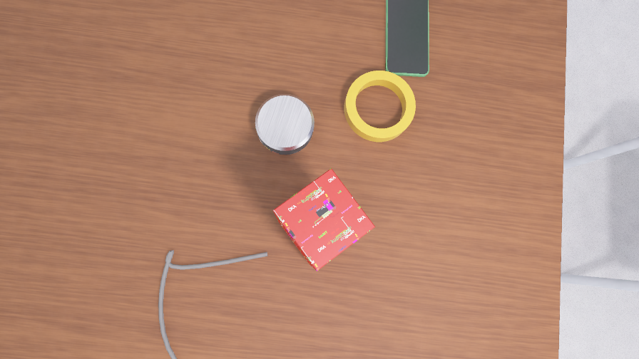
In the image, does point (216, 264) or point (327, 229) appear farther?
point (216, 264)

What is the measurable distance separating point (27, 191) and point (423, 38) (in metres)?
0.63

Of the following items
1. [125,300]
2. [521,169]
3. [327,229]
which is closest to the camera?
[327,229]

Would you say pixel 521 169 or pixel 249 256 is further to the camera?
pixel 521 169

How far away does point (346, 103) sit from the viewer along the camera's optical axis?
0.65 meters

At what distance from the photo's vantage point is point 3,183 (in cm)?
62.8

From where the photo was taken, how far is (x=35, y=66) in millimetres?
657

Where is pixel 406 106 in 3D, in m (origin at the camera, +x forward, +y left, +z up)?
(0.658, -0.129, 0.109)

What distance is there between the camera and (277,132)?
2.061 feet

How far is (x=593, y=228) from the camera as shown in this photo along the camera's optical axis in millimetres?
1510

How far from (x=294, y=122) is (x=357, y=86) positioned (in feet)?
0.37

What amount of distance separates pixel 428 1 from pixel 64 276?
68.0cm

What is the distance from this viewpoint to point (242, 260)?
2.054 ft

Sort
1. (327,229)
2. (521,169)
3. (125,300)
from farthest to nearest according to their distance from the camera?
(521,169) → (125,300) → (327,229)

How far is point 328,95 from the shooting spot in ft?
2.22

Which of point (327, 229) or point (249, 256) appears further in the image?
point (249, 256)

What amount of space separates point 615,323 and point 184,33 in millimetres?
1590

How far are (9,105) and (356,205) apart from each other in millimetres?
545

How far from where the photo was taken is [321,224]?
447 millimetres

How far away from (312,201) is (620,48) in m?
1.69

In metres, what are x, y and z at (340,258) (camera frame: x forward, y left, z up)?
(0.640, -0.031, -0.114)

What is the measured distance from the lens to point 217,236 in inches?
24.98

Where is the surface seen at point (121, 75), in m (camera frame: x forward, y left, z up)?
(0.663, 0.297, 0.157)
